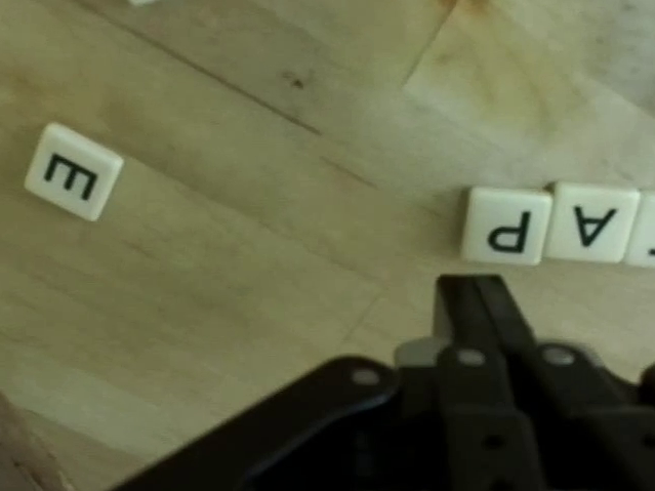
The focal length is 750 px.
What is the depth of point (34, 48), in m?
0.165
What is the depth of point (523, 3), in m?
0.153
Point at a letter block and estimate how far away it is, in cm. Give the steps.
Pixel: (76, 167)
Edges: (35, 153), (111, 191)
Span in pixels = sqrt((111 - 35)^2 + (191 - 153)^2) = 85 px
Physical span ≈ 1.9 cm
Distance from the camera = focal length * physical span / span in pixels = 750 * 1.9 / 85 = 16.8 cm
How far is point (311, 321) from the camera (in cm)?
19.8
